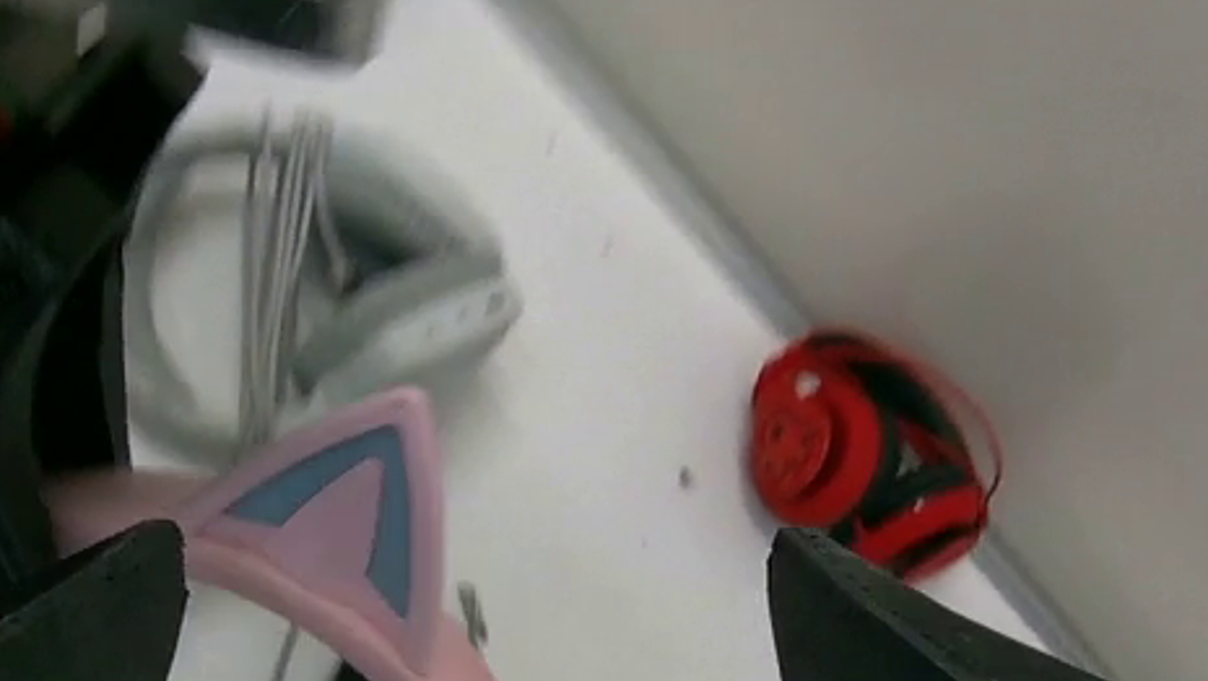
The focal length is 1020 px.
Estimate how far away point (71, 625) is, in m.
0.112
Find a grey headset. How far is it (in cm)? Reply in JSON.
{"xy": [427, 305], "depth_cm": 46.7}
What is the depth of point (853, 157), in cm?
65.1
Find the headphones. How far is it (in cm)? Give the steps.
Location: (861, 456)
Endpoints: (755, 396), (988, 504)
Span in the image = √((988 - 755)² + (504 - 396)²) = 257 px
True span ≈ 14.9 cm
Depth = focal length · true span / span in the image = 1020 · 14.9 / 257 = 59.1 cm
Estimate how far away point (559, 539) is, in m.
0.561
